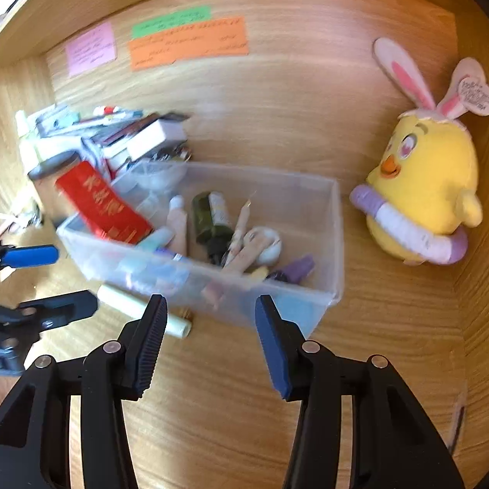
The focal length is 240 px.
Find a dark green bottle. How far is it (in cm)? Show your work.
Location: (212, 224)
Endpoints: (195, 231), (230, 226)
Size in the image = √((230 - 195)² + (231 - 226)²) = 35 px
True size ≈ 3.7 cm
Distance = focal length · true size / size in the image = 240 · 3.7 / 35 = 25.4 cm
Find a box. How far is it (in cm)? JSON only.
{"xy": [298, 205], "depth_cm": 26.5}
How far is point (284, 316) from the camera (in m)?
0.162
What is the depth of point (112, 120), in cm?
30.9
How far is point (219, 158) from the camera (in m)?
0.387
